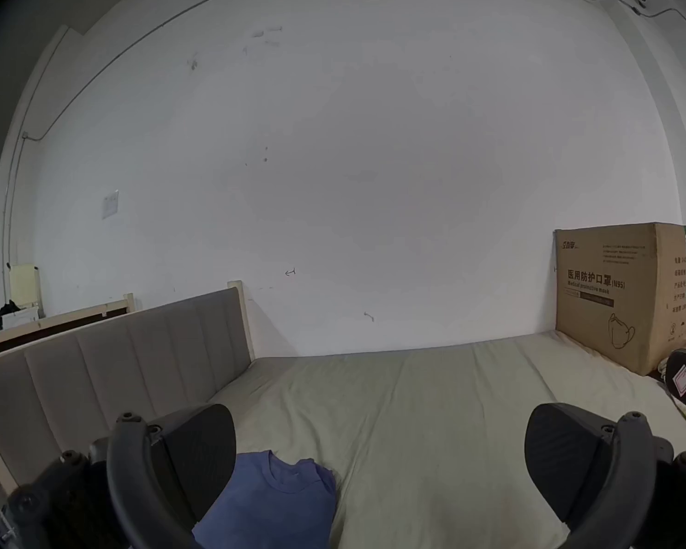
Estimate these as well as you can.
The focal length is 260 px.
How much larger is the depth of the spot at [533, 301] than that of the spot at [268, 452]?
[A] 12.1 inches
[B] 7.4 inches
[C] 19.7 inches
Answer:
C
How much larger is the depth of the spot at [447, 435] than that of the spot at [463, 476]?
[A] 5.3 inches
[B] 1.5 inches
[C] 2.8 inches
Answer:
A
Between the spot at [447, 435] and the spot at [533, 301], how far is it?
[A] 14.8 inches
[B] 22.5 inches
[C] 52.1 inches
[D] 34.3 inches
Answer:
D
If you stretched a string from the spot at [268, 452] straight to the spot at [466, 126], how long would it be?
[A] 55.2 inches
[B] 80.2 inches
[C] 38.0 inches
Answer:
A
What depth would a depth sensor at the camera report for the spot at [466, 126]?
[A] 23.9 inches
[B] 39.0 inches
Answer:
B
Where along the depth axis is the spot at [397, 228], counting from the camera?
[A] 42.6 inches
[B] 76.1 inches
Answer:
A
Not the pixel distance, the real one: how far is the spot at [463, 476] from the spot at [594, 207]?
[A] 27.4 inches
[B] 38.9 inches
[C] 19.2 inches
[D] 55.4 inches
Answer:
D
